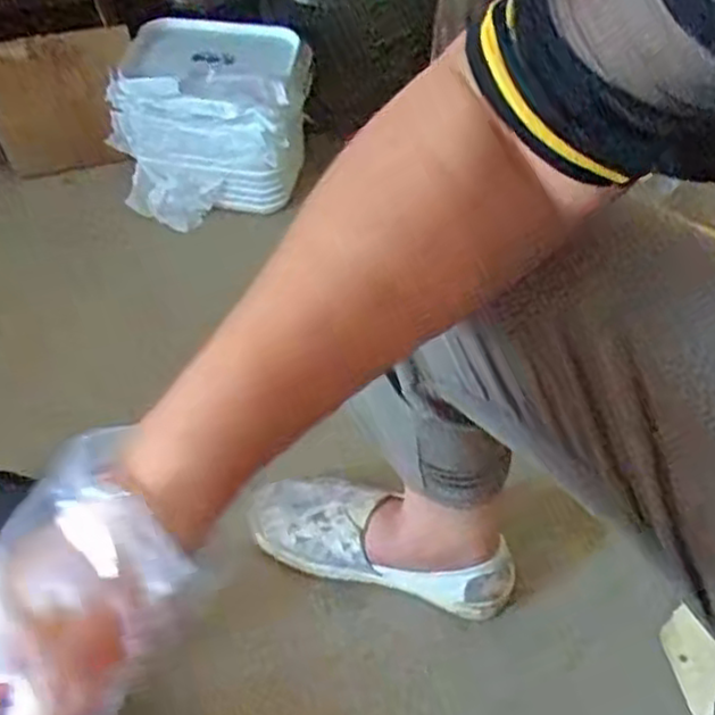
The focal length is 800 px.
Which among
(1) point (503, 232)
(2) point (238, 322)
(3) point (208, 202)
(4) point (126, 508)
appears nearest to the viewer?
(4) point (126, 508)

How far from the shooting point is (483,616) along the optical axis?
71.7 cm

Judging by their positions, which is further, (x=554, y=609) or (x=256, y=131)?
(x=256, y=131)

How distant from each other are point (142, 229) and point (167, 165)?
10.2 centimetres

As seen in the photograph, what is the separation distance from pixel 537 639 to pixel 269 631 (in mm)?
233

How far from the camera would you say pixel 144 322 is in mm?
1114

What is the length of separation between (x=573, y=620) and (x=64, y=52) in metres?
0.805

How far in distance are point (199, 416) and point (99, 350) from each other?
0.898m

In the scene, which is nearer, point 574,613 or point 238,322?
point 238,322

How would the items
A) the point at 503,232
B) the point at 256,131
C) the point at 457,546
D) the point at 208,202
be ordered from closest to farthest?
the point at 503,232
the point at 457,546
the point at 256,131
the point at 208,202

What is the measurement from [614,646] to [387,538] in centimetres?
22.1

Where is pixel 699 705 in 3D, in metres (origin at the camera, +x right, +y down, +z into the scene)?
(0.282, 0.287, 0.668)

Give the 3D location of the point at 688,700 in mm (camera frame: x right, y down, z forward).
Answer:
(277, 288, 679)

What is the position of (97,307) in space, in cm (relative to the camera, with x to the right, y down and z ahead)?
(-35.2, -6.8, 106.8)

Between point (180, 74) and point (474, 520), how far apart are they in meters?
0.574

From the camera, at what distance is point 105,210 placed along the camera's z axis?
961mm

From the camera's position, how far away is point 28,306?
1.033 metres

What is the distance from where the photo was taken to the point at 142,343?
113.4cm

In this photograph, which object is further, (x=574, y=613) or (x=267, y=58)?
(x=267, y=58)

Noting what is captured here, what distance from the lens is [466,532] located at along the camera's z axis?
655mm

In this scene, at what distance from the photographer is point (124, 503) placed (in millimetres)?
256

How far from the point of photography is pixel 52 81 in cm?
94.9

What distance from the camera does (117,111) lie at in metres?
0.904
